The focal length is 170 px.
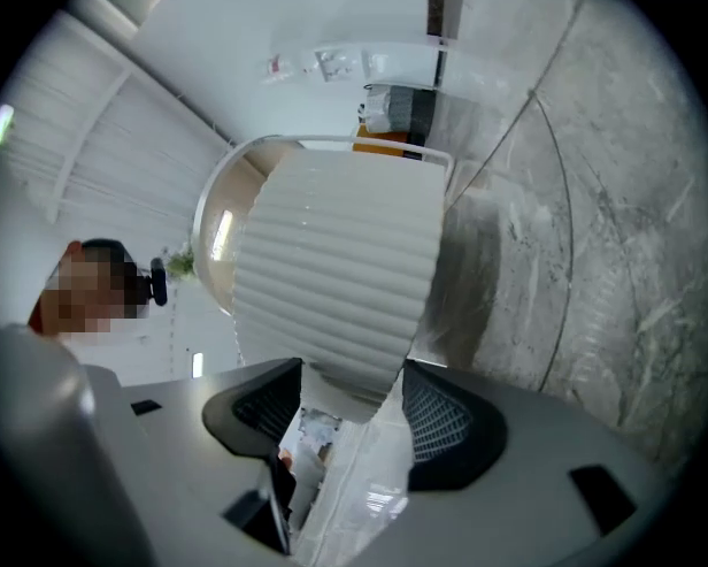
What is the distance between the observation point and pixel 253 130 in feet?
5.497

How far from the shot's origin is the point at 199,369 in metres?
2.272

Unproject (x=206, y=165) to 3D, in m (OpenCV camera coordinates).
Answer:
(-2.230, -1.779, 1.805)

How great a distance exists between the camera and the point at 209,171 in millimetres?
1911

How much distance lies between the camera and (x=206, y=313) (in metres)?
2.654

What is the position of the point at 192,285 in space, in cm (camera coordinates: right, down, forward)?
(-259.0, 5.5, 218.1)

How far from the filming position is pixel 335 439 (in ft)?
9.751

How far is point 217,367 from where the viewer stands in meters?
3.165

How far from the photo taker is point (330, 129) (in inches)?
61.48

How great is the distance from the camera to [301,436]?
3467 millimetres

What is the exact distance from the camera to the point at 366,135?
1.087 m
